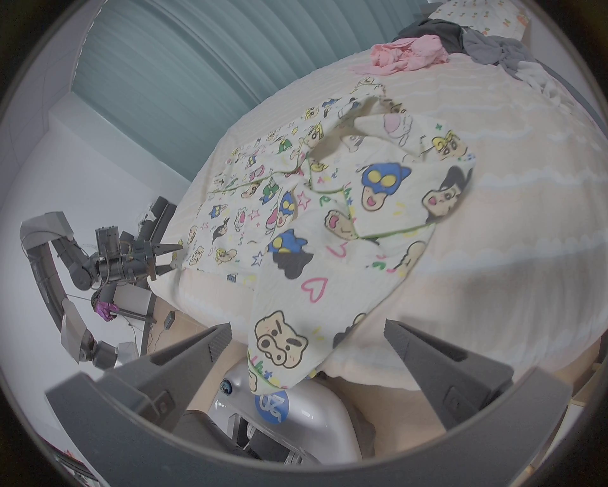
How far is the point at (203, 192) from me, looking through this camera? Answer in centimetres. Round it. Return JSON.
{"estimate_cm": 53}

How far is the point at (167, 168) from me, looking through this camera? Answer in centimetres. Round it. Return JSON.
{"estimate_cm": 180}

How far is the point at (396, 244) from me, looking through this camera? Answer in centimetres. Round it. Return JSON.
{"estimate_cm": 13}

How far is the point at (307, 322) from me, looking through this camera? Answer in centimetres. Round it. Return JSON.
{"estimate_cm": 13}

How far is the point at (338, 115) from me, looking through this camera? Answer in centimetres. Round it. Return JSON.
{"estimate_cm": 18}

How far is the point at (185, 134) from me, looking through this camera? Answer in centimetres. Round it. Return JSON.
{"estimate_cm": 142}

